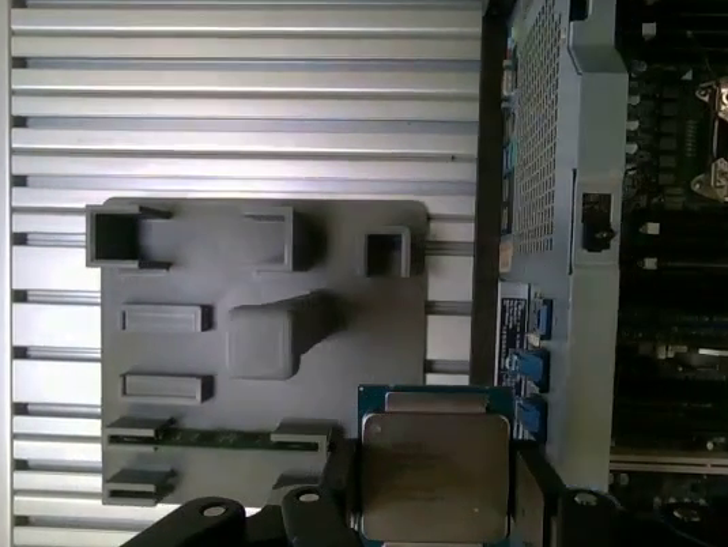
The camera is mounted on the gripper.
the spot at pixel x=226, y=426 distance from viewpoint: 364 millimetres.
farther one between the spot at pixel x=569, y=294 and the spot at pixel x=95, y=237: The spot at pixel x=95, y=237.
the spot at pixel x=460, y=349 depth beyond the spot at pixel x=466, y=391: 196 millimetres.
